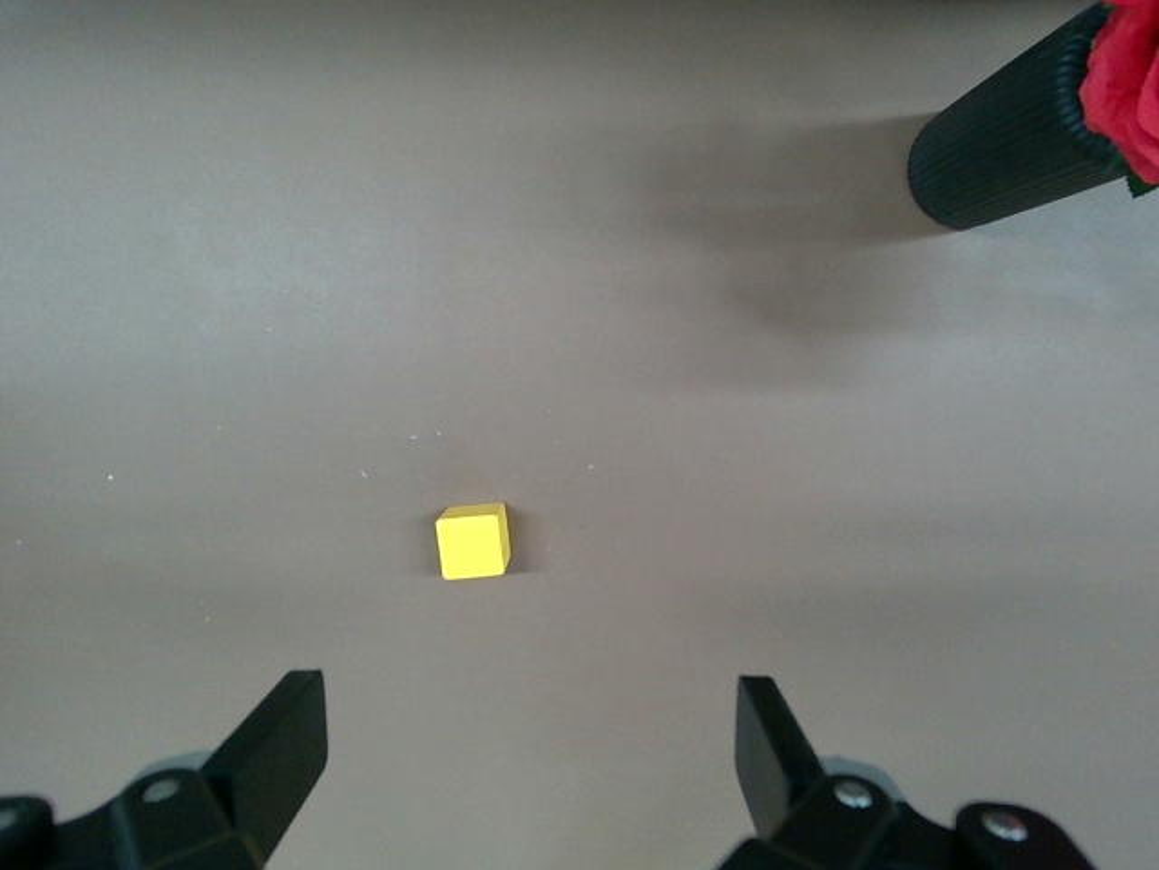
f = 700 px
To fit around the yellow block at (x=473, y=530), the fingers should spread 0.054 meters.
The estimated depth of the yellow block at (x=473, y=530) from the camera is 0.550 meters.
